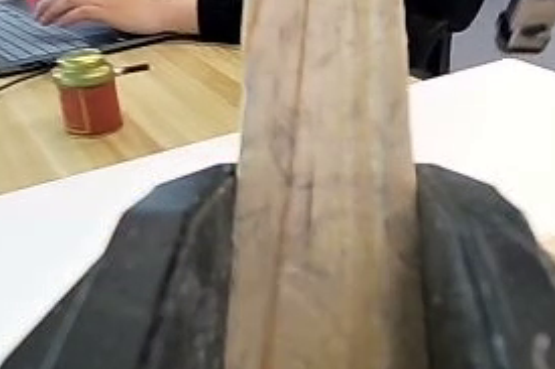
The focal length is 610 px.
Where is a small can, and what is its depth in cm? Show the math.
Position in the image: (83, 75)
Edge pixels: (79, 51), (95, 134)
Span in pixels = √((95 - 79)² + (134 - 51)²) = 85 px
Physical span ≈ 7.6 cm
Depth = focal length × physical span / span in pixels = 610 × 7.6 / 85 = 54.5 cm
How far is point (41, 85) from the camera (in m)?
0.66
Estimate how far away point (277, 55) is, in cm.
9.6
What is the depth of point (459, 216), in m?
0.08
